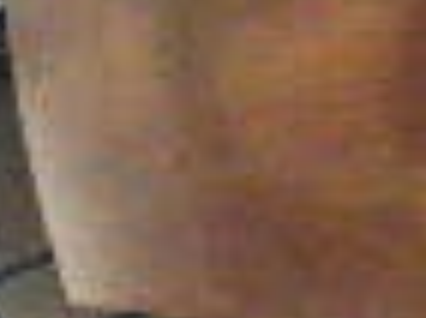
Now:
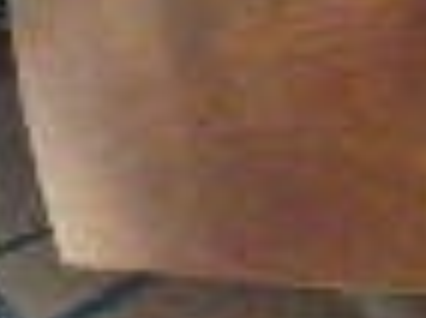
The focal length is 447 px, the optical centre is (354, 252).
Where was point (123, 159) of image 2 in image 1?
[122, 185]
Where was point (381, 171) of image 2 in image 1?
[382, 195]
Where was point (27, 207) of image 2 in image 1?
[28, 234]
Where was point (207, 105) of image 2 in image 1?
[206, 131]
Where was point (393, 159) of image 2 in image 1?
[393, 183]
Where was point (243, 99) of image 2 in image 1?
[242, 125]
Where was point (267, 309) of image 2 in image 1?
out of view
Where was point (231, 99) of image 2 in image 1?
[230, 125]
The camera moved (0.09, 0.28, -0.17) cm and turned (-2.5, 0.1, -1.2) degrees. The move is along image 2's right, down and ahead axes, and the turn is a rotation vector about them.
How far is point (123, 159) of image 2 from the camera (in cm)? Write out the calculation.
Same point in image 1: (122, 185)
Lens distortion: too large to triangulate
Estimated depth ~ 27.7 cm
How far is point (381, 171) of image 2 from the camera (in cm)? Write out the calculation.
Same point in image 1: (382, 195)
Lens distortion: small
Corrected for the turn = (382, 195) rotated by (2.5, -0.1, 1.2) degrees = (383, 176)
Parallax in y = 176 - 171 = 5 px, too small to triangulate
Estimated depth ~ 21.2 cm
